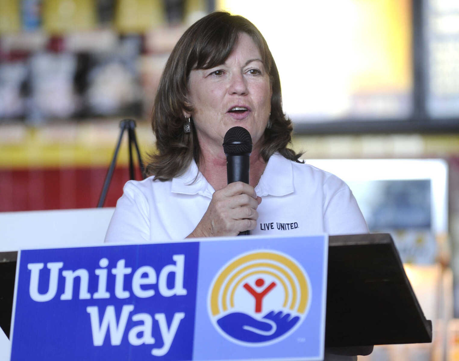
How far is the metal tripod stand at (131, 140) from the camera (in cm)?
611.7
